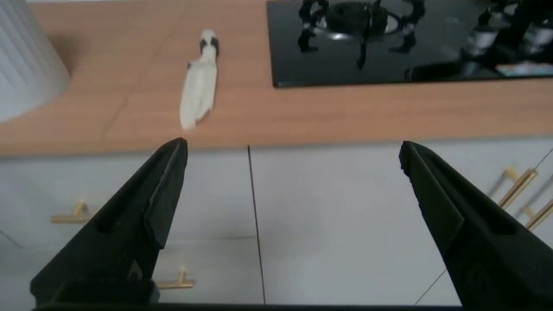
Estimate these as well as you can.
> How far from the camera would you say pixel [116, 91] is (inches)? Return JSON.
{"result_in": 13.4}
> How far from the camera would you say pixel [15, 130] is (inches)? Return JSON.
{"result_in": 11.6}
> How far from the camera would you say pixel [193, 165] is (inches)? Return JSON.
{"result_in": 13.7}
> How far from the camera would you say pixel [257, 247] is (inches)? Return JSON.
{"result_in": 21.0}
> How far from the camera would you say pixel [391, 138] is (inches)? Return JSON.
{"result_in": 12.1}
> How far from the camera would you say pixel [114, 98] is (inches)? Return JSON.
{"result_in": 13.0}
